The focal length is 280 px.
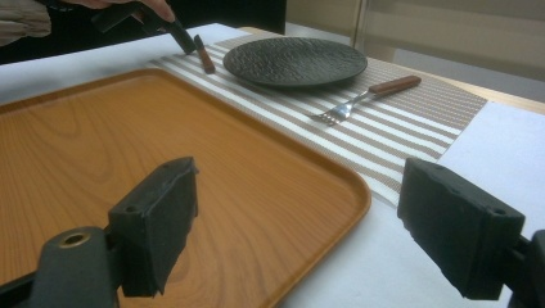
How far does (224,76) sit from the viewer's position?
1.354 feet

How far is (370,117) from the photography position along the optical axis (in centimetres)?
31.7

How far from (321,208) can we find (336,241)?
0.040 m

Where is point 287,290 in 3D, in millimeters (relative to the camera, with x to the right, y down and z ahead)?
(8, 73, 148)

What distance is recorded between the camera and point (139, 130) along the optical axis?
29.1cm

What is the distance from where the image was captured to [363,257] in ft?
0.583

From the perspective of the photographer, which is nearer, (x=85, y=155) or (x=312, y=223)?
(x=312, y=223)

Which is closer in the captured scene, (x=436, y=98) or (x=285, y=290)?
(x=285, y=290)

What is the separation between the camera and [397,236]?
19.0 cm

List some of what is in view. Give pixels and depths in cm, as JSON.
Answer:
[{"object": "plate", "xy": [296, 60], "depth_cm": 43.5}, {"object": "fork", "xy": [392, 86], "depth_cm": 35.6}, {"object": "tray", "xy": [243, 179], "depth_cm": 23.2}]

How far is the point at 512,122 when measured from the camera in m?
0.310

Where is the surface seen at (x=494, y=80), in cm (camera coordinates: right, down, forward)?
(105.9, -35.2, 132.1)

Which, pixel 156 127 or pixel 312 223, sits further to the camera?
pixel 156 127

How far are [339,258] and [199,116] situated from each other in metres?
0.214

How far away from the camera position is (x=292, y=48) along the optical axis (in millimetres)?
469

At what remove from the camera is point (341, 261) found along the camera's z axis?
0.175m

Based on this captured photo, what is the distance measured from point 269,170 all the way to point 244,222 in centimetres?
5.9

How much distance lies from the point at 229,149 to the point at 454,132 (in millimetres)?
234
